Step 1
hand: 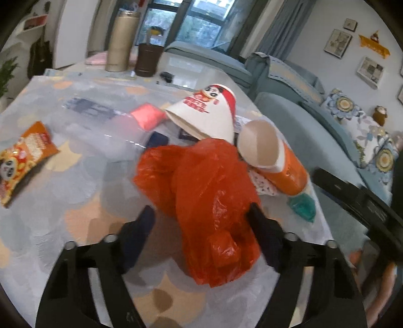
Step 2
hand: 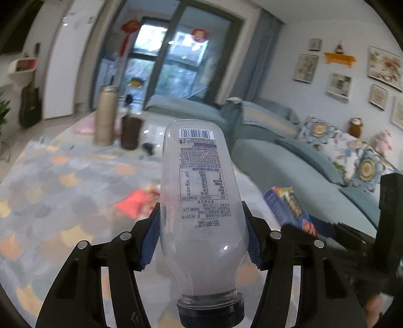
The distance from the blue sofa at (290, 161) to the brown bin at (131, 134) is 84.4 centimeters.
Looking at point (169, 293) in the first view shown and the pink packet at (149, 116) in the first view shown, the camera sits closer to point (169, 293) in the first view shown.
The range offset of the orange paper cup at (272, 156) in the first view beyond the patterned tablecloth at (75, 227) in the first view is 4.3 centimeters.
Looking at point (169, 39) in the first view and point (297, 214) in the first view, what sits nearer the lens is point (297, 214) in the first view.
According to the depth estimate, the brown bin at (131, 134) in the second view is 41.9 centimeters from the camera.
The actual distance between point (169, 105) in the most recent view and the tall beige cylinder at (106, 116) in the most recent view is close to 85.0 centimeters.
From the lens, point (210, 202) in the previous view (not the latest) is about 8.8 centimeters away.
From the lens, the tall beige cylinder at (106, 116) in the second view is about 35.8 centimeters away.
